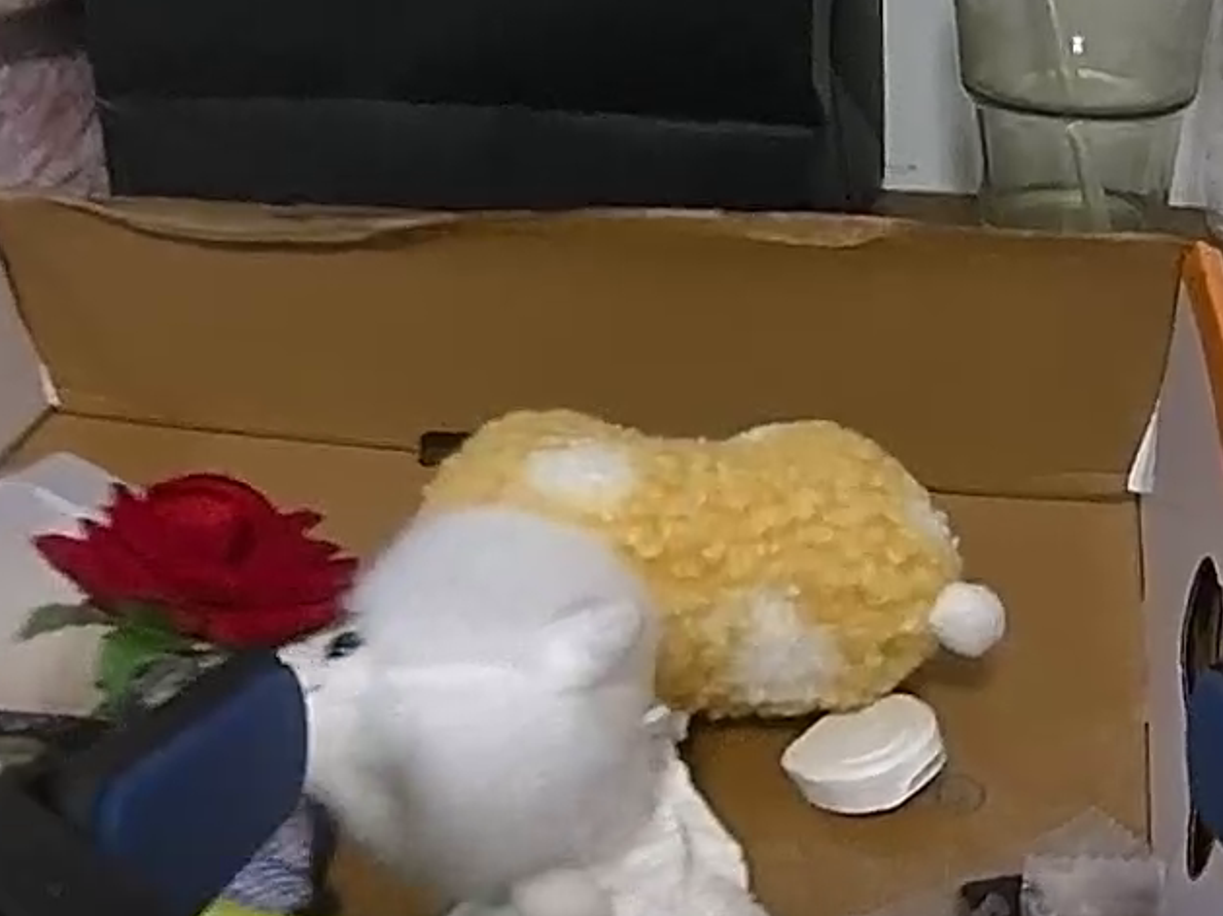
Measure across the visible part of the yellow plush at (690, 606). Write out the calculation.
True size ≈ 5.1 cm
Opposite edges: (686, 711), (697, 437)
Apparent size = sqrt((697 - 686)^2 + (711 - 437)^2) = 274 px
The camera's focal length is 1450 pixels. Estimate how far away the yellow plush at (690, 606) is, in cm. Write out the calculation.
Depth = focal length * true size / apparent size = 1450 * 5.1 / 274 = 27.0 cm
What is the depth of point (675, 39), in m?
0.405
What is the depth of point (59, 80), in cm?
50.2
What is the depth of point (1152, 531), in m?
0.315
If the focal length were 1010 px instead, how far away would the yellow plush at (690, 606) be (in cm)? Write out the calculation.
Depth = focal length * true size / apparent size = 1010 * 5.1 / 274 = 18.8 cm
